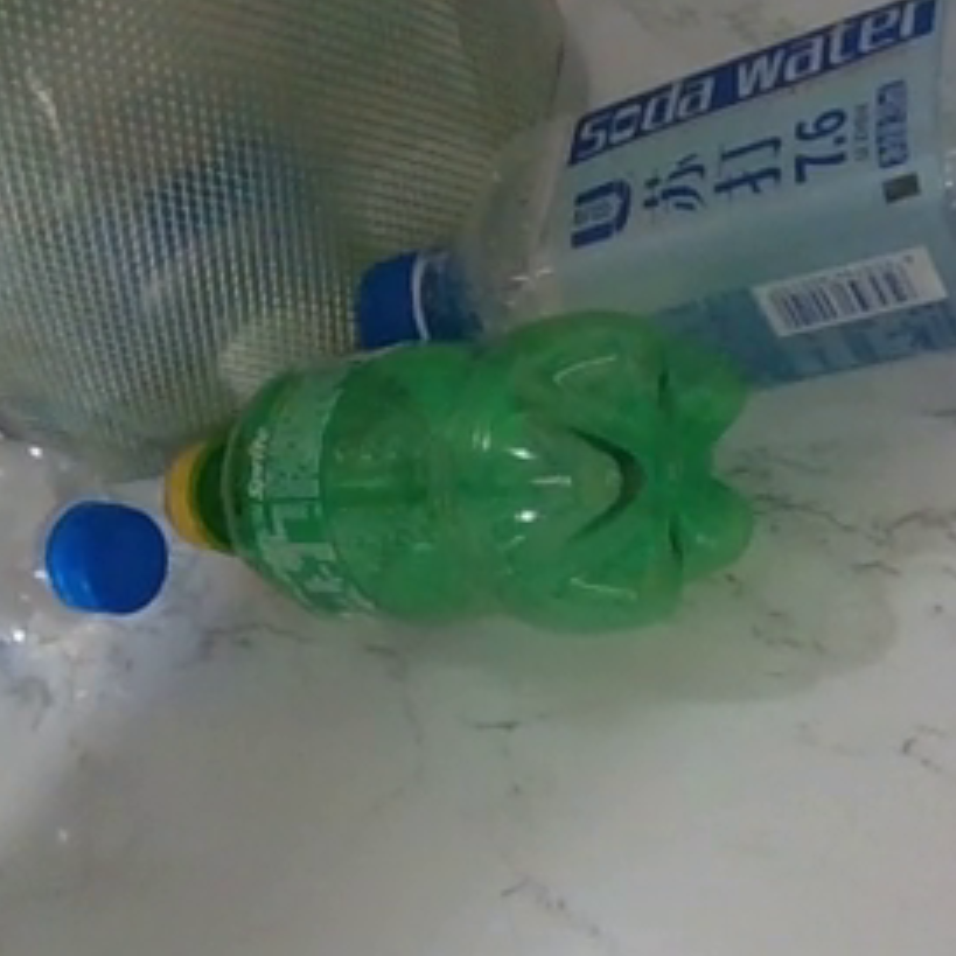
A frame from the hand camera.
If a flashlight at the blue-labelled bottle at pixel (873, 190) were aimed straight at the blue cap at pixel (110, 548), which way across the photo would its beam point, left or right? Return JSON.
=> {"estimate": "left"}
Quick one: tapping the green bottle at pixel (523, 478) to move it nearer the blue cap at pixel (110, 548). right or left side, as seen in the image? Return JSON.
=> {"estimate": "right"}
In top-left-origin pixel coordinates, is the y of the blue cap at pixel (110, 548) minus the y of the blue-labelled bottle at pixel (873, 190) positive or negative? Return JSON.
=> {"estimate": "positive"}
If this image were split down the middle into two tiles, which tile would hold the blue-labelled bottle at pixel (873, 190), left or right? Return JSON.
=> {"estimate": "right"}
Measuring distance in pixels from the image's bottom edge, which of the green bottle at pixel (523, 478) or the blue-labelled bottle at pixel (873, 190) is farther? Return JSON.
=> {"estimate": "the blue-labelled bottle"}
